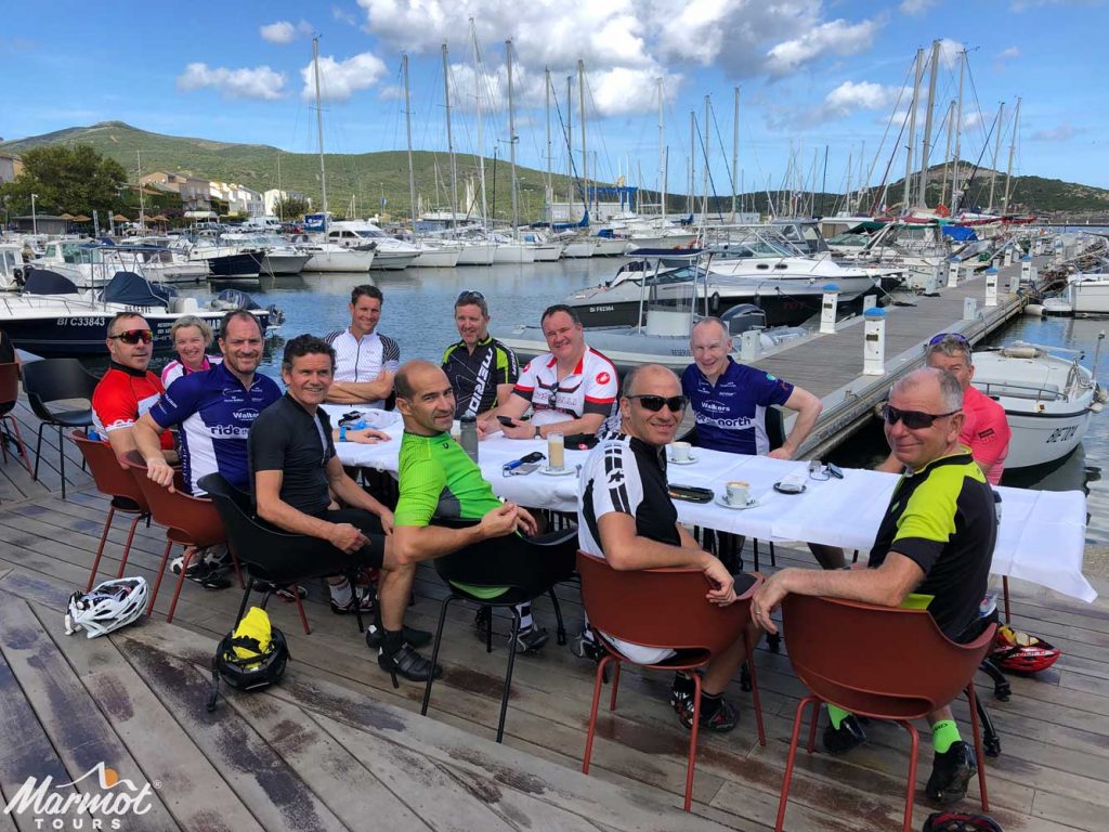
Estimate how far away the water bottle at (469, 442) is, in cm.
352.3
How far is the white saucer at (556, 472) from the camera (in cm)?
334.4
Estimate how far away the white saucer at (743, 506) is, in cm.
294.1
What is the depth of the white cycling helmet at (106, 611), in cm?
298.5
